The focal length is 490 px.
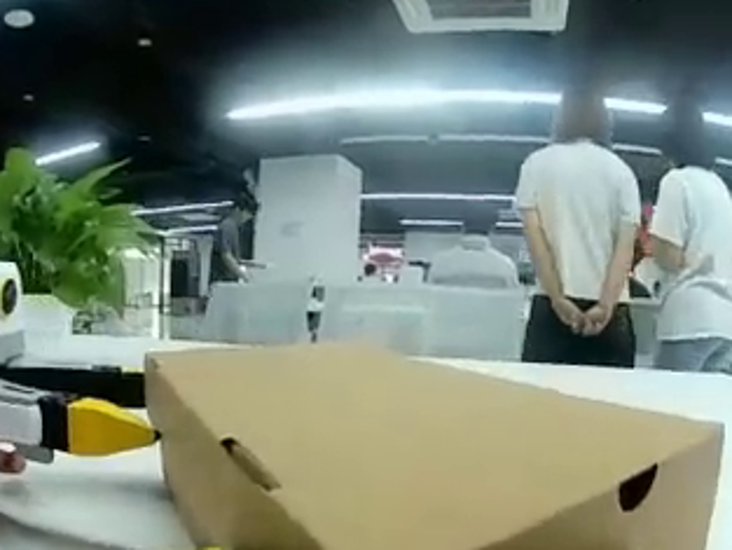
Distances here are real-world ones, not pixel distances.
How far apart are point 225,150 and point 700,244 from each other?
4.471 m

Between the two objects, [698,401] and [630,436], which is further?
[698,401]

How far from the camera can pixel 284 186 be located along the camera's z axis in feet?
15.777

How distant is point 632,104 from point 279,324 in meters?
3.495

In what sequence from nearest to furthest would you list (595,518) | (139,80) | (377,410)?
(595,518) < (377,410) < (139,80)

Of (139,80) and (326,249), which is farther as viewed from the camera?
(326,249)

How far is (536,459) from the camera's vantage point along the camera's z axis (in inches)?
4.62

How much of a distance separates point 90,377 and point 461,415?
25.6 cm

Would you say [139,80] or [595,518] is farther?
[139,80]

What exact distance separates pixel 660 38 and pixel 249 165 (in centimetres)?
392.3

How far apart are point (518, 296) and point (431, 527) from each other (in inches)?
37.14

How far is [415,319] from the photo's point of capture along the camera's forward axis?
1015 mm

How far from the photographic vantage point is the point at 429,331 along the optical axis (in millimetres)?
1001

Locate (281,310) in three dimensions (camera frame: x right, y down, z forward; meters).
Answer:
(-0.253, 0.102, 1.468)

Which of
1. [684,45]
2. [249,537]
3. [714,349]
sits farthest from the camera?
[684,45]

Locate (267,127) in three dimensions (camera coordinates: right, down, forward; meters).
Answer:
(-0.933, -1.408, 4.468)

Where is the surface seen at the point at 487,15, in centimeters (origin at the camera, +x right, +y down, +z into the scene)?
(63.3, -146.5, 240.7)

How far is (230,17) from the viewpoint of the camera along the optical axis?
2662 millimetres

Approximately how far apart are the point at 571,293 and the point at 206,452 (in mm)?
1368

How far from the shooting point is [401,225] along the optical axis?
4.966m

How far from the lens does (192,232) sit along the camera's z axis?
488.8 centimetres

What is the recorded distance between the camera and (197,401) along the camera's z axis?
0.570 feet

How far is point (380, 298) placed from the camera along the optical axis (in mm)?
1048
